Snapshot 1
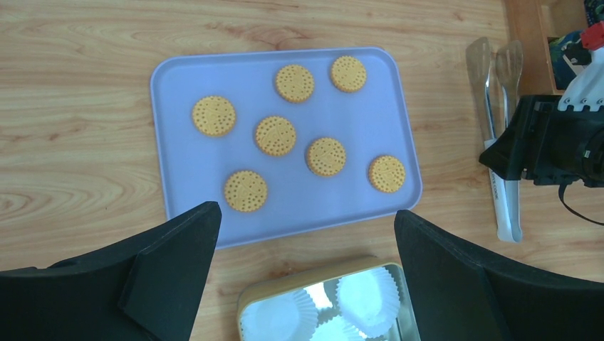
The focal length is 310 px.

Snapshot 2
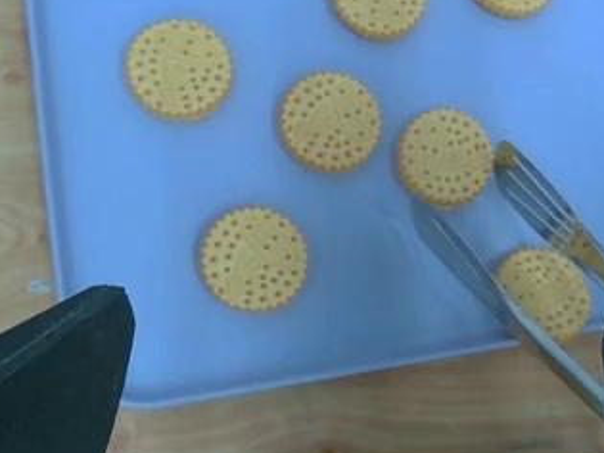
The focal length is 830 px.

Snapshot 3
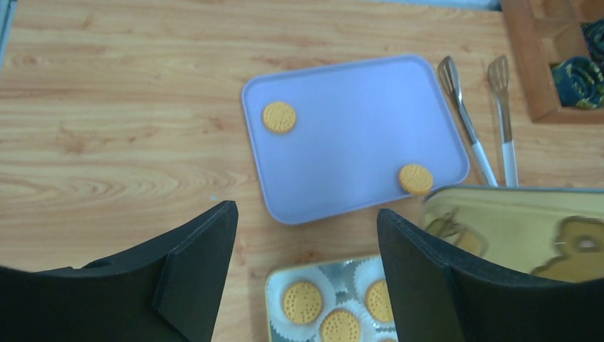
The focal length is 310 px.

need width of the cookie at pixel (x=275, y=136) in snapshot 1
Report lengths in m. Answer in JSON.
{"estimate_m": 0.048}

